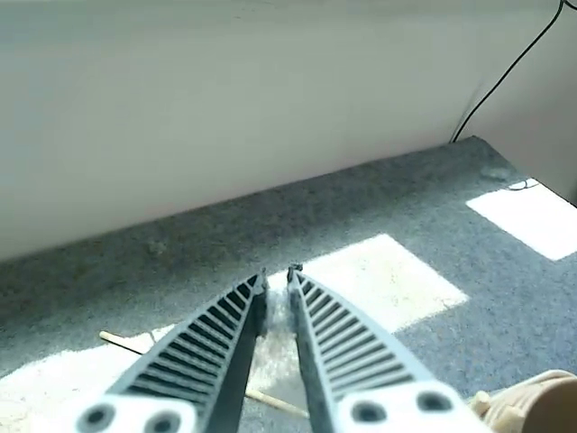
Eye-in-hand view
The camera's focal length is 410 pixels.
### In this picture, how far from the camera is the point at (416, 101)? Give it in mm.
548

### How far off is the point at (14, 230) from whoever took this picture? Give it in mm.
387

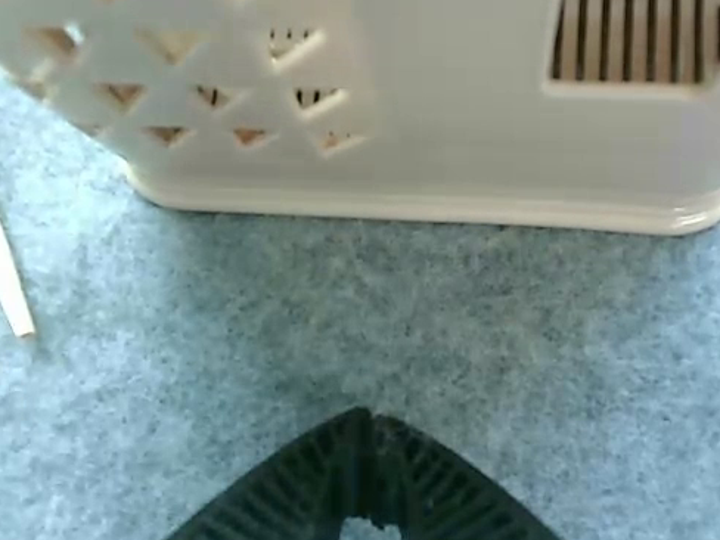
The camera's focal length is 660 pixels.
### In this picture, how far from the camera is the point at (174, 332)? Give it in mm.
155

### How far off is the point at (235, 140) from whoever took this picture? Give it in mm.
126

